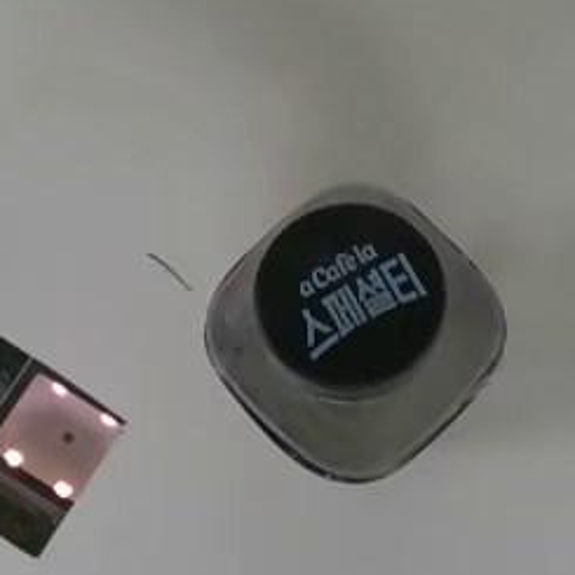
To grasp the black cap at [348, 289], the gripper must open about 3.8 cm.
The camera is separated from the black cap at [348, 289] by 18.5 cm.
